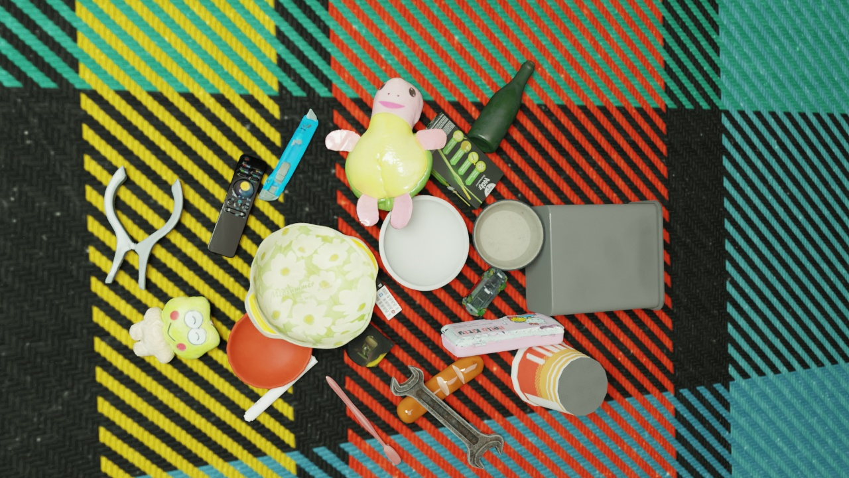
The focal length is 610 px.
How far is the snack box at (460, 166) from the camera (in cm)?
100.1
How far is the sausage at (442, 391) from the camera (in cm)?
98.6
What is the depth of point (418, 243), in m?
0.952
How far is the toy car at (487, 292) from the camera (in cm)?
101.4
